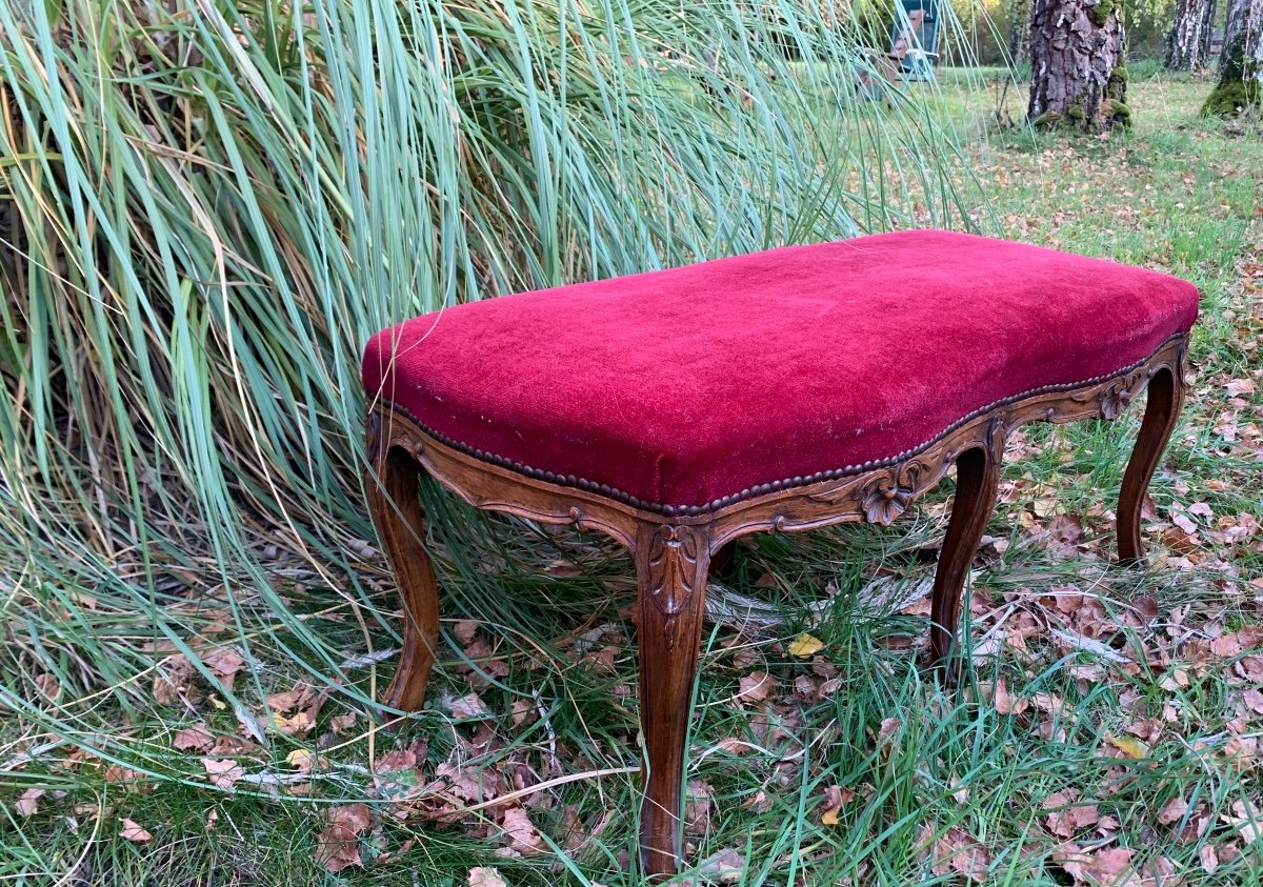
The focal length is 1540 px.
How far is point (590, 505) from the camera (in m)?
1.740
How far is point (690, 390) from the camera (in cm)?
166.9
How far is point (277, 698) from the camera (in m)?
2.222
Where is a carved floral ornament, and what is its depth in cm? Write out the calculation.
Pixel: (672, 566)
Edges: (668, 615), (675, 524)
Size in pixels = √((675 − 668)² + (615 − 524)²) = 91 px
Actual size ≈ 9.8 cm
Depth = focal length × actual size / size in pixels = 1540 × 9.8 / 91 = 165.8 cm
